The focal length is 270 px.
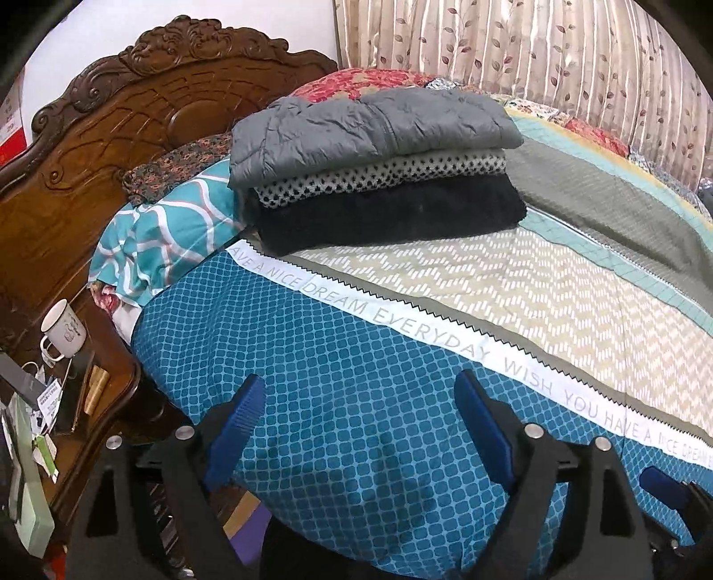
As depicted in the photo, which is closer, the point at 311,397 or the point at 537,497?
the point at 537,497

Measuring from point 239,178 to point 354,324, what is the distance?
0.845 ft

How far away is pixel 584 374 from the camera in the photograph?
0.220 meters

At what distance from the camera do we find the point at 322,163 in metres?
0.331

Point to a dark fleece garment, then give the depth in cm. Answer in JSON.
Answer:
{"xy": [388, 217], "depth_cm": 38.3}

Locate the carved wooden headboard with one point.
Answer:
(134,116)

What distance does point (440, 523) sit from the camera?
0.492 ft

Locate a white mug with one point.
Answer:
(65,333)

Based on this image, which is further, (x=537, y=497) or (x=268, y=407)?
(x=268, y=407)

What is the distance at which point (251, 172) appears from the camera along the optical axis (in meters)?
0.327

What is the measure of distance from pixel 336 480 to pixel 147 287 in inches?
15.37

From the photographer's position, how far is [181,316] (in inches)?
12.38

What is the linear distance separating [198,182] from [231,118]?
0.496 m

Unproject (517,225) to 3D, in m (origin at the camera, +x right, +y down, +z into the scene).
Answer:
(0.292, -0.139, 0.423)

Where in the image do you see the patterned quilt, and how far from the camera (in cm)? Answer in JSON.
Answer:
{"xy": [513, 286], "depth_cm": 31.5}

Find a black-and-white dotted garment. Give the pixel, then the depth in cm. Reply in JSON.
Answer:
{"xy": [383, 176], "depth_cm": 36.3}

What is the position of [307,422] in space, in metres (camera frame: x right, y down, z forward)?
(-0.044, 0.107, 0.227)

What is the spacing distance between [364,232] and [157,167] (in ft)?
1.804

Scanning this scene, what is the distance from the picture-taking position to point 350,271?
36.3 cm

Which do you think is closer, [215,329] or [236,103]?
[215,329]

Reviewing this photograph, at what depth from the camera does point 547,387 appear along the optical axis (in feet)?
0.719

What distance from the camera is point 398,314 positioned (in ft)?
0.990

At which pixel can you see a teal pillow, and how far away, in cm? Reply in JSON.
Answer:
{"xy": [170, 237], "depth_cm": 33.9}
